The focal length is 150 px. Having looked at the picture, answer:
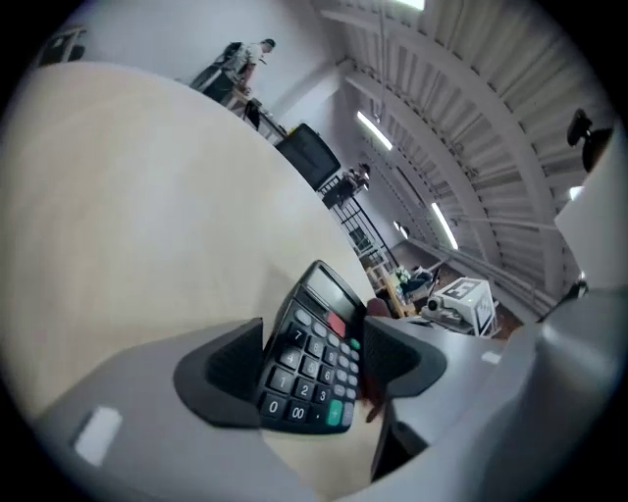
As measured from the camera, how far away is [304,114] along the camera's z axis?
286.2 cm

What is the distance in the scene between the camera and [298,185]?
51.5cm

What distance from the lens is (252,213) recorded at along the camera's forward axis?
0.22m

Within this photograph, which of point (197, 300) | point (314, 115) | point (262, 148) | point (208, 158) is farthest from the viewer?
point (314, 115)

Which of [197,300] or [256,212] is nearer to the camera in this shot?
[197,300]

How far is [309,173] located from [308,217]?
0.90m

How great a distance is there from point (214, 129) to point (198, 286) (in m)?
0.36

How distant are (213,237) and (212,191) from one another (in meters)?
0.07

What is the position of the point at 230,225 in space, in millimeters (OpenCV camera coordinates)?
(-106, -28, 172)

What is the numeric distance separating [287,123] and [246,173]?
12.640ft

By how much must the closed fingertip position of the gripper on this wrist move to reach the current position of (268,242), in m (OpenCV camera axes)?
(-0.076, -0.062, 0.107)

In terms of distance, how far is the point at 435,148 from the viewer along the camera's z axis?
6.629 feet

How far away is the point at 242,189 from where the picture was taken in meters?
0.23

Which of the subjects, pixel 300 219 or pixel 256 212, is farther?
pixel 300 219

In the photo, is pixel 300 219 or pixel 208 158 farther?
pixel 300 219

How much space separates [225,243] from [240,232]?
0.03 m

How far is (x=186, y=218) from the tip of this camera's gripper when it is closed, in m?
0.16

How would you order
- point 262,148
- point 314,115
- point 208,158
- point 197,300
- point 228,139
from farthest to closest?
point 314,115
point 262,148
point 228,139
point 208,158
point 197,300

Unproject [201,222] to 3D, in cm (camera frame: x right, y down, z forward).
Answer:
(-12.3, -2.9, 13.9)

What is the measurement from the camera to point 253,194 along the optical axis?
9.86 inches

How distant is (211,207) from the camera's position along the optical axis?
0.16 m

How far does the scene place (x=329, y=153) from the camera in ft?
3.70

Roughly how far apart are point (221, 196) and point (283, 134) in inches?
65.45

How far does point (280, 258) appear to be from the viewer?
21.7cm

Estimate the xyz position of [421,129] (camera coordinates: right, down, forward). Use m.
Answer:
(2.077, -2.294, 2.016)
